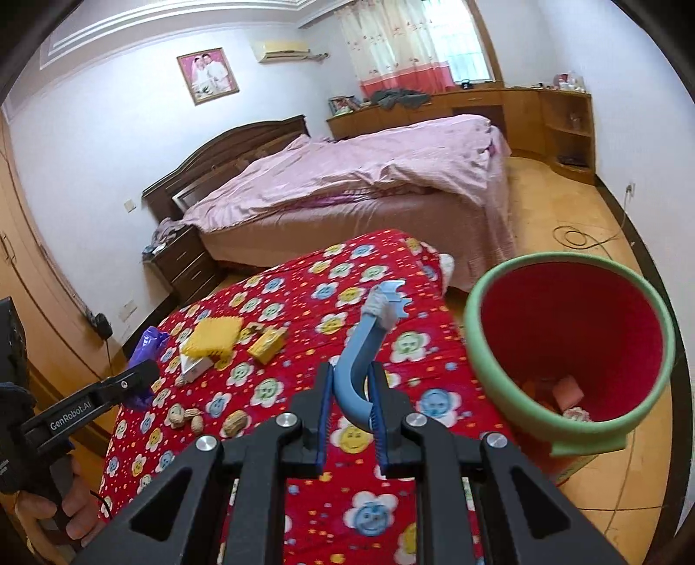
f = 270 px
### how far is it the surface at (508, 113) to the surface at (550, 141)
Report lengths in inches. Number only.
22.4

### Which is nearer to the camera, would you say: the surface at (516, 285) or the surface at (508, 113)?
surface at (516, 285)

### Between the surface at (477, 410) and the surface at (287, 98), how far is it? Report lengths in inches. Number only.
139.7

### Pick the farther one: the surface at (287, 98) or the surface at (367, 312).
surface at (287, 98)

### Is the surface at (550, 141) farther from the camera than the surface at (477, 410), or is it the other way around?
surface at (550, 141)

### Need depth of the surface at (305, 357) from the camera. Report lengths in inches. Number only.
11.7

### Give me the direct distance from the surface at (305, 357) to the surface at (367, 312). Report lengths in inches. Number only.
7.4

